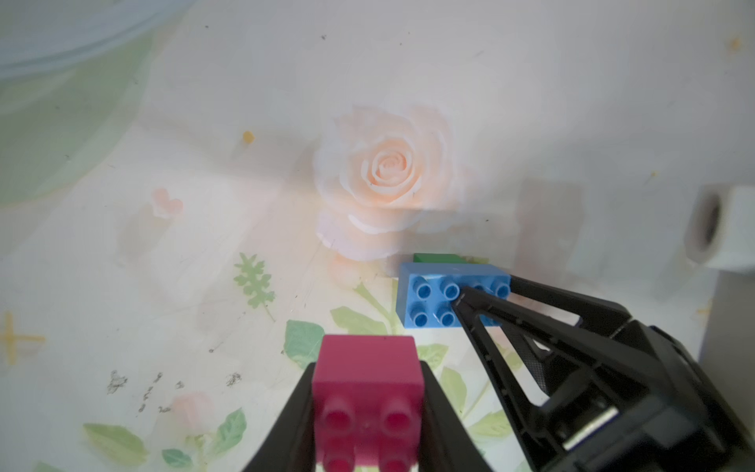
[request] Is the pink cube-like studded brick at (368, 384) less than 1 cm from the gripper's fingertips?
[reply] No.
